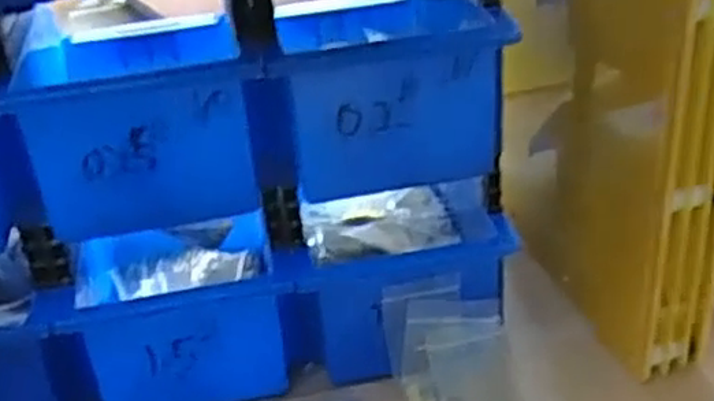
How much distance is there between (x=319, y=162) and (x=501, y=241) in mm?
107

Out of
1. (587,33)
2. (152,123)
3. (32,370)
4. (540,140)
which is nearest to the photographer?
(152,123)

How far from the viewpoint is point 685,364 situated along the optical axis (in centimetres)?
47.2

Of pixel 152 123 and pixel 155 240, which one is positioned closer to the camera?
pixel 152 123

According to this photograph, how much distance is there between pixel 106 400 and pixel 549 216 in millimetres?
295

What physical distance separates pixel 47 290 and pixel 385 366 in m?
0.17

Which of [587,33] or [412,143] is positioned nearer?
[412,143]

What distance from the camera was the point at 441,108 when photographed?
1.360ft

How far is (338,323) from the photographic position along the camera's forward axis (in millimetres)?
462

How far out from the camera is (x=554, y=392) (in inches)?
18.64

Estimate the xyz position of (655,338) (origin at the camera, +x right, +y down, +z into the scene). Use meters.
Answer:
(0.152, 0.070, 0.460)

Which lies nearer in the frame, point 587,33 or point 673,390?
point 673,390

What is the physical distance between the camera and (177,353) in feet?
1.47

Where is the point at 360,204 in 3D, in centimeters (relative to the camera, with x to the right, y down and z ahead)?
(0.2, 0.2, 54.7)

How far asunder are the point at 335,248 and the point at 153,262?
0.14 metres

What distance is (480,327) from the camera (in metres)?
0.47

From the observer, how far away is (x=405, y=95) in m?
0.41

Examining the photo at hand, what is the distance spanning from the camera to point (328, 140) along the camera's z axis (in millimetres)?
411

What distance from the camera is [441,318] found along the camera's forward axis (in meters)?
0.47

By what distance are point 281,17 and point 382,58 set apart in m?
0.16

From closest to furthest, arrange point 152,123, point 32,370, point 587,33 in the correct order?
point 152,123 < point 32,370 < point 587,33

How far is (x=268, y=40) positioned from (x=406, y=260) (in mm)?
132

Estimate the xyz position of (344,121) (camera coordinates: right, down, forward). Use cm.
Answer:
(-0.6, -3.6, 40.7)
